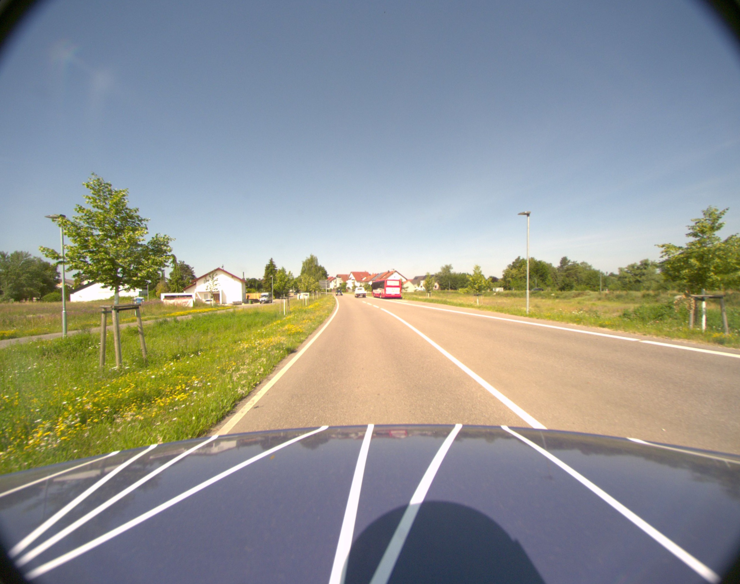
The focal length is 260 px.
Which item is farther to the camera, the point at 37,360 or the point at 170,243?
the point at 37,360

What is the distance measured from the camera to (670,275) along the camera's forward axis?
843 centimetres

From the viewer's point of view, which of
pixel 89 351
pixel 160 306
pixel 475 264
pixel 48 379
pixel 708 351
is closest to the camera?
pixel 708 351

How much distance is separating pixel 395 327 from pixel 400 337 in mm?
2233

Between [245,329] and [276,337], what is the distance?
7228mm

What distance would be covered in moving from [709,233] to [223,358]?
47.2 ft

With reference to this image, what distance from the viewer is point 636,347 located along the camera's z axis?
21.1 ft

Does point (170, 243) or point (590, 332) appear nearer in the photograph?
point (170, 243)

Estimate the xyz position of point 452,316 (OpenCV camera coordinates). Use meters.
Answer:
(4.48, 1.18, 14.29)

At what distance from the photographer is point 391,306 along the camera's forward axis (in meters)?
22.9

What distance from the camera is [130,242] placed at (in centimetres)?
589

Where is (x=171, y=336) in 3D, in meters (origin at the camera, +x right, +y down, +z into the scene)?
(-9.99, 2.05, 12.96)

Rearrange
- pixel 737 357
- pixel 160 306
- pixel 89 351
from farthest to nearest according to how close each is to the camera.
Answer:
1. pixel 160 306
2. pixel 89 351
3. pixel 737 357

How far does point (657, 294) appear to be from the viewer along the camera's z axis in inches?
1734

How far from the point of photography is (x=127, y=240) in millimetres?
5909

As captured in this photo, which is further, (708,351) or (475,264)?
(475,264)

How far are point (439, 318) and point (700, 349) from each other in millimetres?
8738

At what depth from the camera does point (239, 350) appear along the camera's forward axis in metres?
8.18

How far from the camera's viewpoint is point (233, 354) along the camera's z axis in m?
7.50

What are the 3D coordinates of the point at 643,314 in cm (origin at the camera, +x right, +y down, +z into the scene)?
(1757, 124, 1681)

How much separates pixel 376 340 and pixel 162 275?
6151 mm

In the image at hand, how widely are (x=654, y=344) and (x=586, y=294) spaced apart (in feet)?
203

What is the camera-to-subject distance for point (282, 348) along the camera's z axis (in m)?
6.82
